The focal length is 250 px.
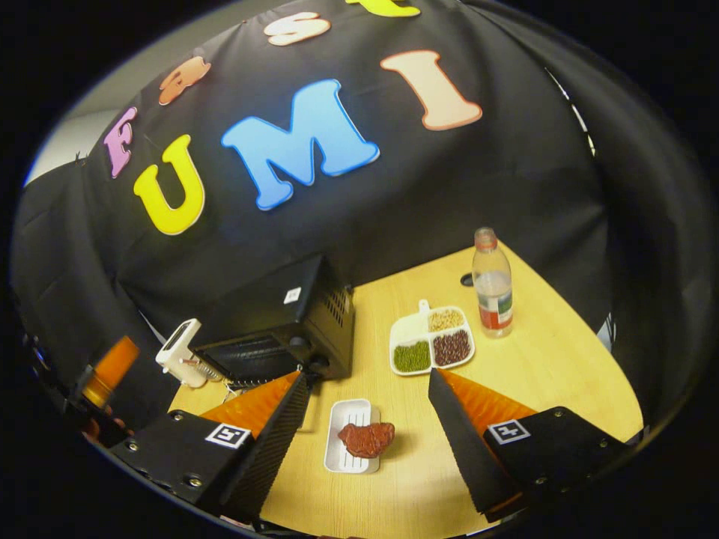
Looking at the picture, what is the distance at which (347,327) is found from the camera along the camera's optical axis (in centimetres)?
50.4

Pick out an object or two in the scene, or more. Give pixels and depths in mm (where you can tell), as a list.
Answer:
- light wooden tabletop [542,373]: 253 mm
- small white ribbed tray [338,452]: 266 mm
- clear plastic bottle [492,284]

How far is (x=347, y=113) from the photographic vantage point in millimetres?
442

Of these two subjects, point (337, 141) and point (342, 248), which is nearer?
point (337, 141)

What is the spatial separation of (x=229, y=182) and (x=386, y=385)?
0.660 meters

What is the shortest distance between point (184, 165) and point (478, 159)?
79.9cm

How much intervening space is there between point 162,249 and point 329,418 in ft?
2.584

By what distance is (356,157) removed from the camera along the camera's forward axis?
50.1 centimetres

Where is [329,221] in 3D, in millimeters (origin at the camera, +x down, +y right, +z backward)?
(-136, -77, -590)

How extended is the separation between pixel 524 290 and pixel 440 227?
0.890 ft

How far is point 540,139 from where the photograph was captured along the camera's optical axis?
0.381m

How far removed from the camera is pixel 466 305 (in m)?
0.458

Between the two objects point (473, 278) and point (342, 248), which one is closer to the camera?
point (473, 278)

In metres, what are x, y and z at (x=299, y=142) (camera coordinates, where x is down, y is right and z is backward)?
(-0.345, -0.145, -0.486)

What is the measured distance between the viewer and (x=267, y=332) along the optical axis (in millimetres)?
361

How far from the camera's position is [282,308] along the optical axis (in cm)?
39.5

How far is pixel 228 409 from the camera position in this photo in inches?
3.43

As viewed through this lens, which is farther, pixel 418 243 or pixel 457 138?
pixel 418 243
